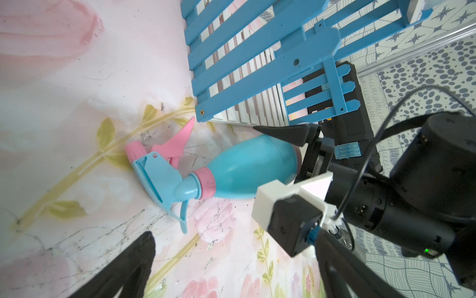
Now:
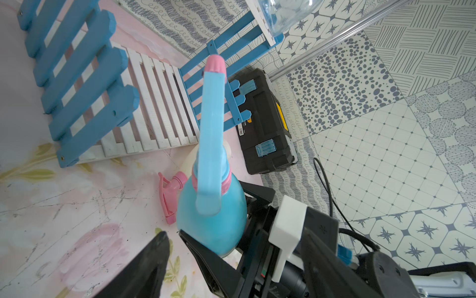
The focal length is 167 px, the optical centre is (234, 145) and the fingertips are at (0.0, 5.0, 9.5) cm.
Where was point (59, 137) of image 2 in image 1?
[200, 93]
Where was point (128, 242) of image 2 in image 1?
[235, 208]
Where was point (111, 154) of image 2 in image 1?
[231, 119]
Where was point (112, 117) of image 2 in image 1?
[290, 68]
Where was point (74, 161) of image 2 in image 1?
[211, 117]
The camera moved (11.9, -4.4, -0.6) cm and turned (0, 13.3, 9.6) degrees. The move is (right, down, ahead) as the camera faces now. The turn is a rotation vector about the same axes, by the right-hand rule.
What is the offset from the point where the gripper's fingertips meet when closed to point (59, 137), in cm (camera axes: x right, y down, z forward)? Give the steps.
Match in image 1: (200, 93)
Lens distortion: small
Without the rotation = (200, 93) rotated by (0, -13.3, -9.6) degrees = (148, 99)
Shift in x = 148 - 59 = 89 px
Pixels from centre = 148 - 234 = -86 px
Depth = (focal length * move right - pixels from centre * move ahead) / shift = (167 * 11.9 - (-86) * (-0.6)) / 89 = (1987.3 - 51.6) / 89 = 1935.7 / 89 = 21.7 cm
Right of the camera ~ -22.8 cm
Down from the camera ~ -0.9 cm
From the fingertips = (right, down, depth) - fingertips = (-22.8, -0.9, 21.7) - (0.0, 5.0, 9.5) = (-22.8, -5.9, 12.2) cm
Between the fingers? no
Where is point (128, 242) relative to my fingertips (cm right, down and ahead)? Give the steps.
Match in image 1: (235, 208)
Lens distortion: small
Without the rotation = (235, 208) rotated by (0, -13.3, -9.6) degrees = (207, 211)
Shift in x = 207 - 128 = 79 px
Pixels from centre = 207 - 234 = -27 px
Depth = (focal length * move right - pixels from centre * move ahead) / shift = (167 * 11.9 - (-27) * (-0.6)) / 79 = (1987.3 - 16.2) / 79 = 1971.1 / 79 = 25.0 cm
Right of the camera ~ -16.0 cm
Down from the camera ~ 13.6 cm
From the fingertips = (right, down, depth) - fingertips = (-16.0, 13.6, 25.0) - (0.0, 5.0, 9.5) = (-16.0, 8.6, 15.5) cm
Between the fingers? no
